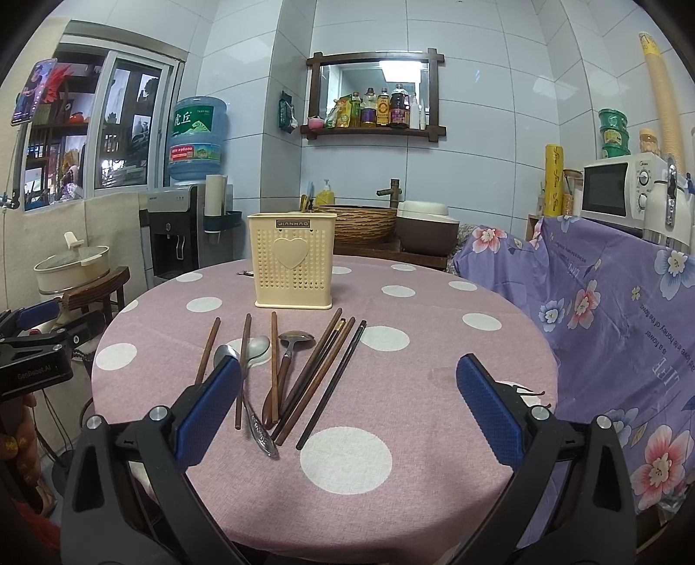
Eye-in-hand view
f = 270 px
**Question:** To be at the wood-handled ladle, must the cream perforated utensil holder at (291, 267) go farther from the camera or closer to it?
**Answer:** Closer.

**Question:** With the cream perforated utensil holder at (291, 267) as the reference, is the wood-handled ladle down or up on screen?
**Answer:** Down.

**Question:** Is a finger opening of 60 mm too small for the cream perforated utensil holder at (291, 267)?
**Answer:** Yes.

